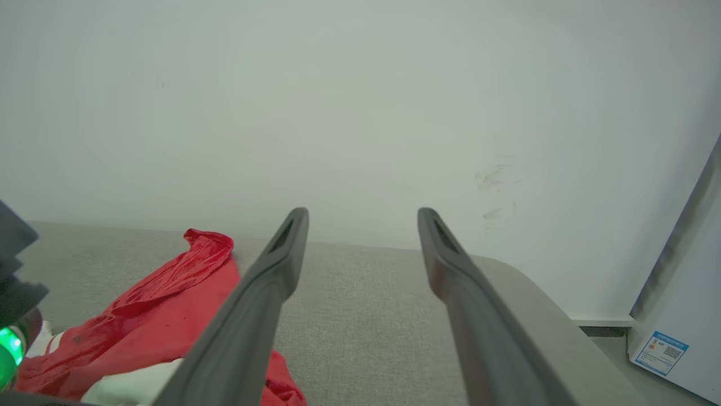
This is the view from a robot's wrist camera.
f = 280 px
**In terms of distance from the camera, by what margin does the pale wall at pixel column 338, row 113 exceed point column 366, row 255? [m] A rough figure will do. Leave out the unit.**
0.12

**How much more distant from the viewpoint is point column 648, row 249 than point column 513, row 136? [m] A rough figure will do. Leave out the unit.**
0.11

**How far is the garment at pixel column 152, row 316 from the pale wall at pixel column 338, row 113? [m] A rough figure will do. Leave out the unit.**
0.47

